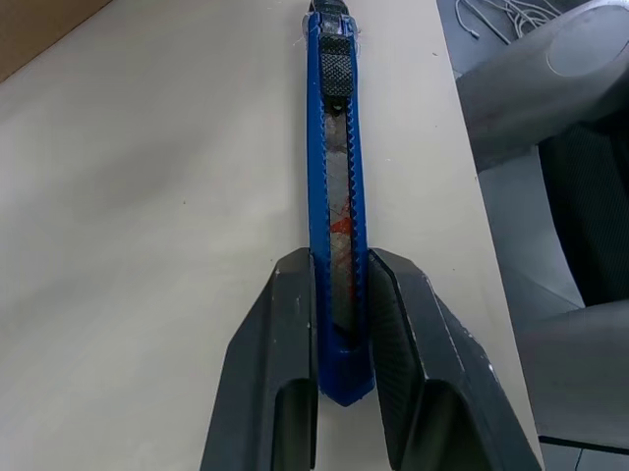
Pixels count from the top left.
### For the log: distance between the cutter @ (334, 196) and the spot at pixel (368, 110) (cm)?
3.9 cm

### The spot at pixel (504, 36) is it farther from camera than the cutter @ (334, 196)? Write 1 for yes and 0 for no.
1

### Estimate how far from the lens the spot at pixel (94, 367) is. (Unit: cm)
9.3 cm

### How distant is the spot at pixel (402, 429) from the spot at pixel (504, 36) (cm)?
123.1 cm

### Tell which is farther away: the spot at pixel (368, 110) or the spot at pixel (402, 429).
the spot at pixel (368, 110)

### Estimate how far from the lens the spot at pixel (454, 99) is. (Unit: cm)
13.0 cm

